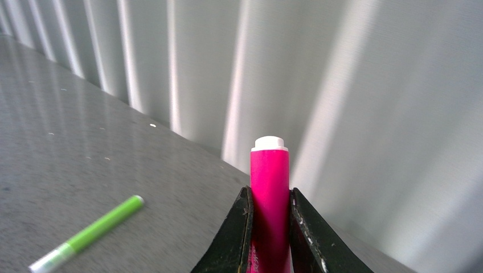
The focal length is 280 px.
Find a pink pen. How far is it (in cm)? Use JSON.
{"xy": [269, 261], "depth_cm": 8.6}
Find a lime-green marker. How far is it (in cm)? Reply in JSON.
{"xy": [50, 261], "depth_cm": 27.6}
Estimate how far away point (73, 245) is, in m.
0.302
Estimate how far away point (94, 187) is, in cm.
39.5
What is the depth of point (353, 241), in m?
0.374
